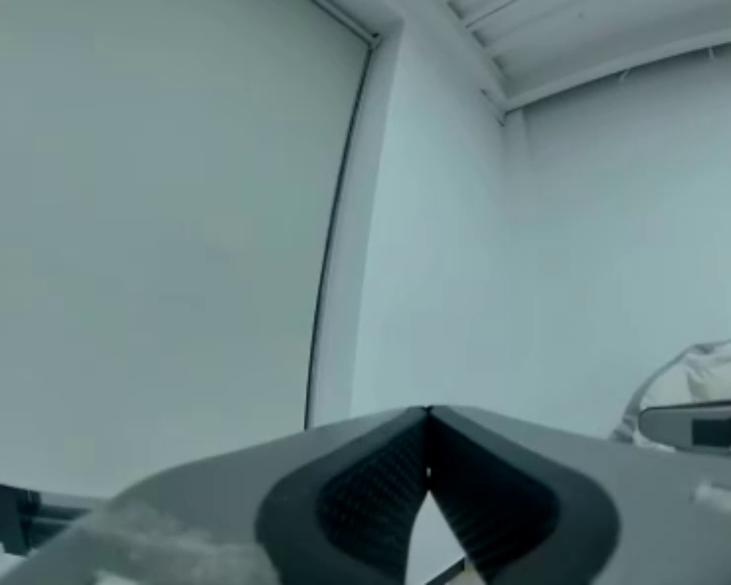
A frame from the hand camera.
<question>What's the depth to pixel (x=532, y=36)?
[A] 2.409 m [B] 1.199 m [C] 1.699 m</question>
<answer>B</answer>
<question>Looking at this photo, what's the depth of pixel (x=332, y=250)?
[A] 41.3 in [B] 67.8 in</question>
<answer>A</answer>
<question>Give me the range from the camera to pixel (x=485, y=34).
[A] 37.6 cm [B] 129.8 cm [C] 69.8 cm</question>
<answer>B</answer>
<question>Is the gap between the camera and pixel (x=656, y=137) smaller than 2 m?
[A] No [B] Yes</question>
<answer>B</answer>
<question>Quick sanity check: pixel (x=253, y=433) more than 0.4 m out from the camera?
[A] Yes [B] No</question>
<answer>A</answer>
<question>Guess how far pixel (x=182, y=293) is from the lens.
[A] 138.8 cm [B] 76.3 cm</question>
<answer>B</answer>
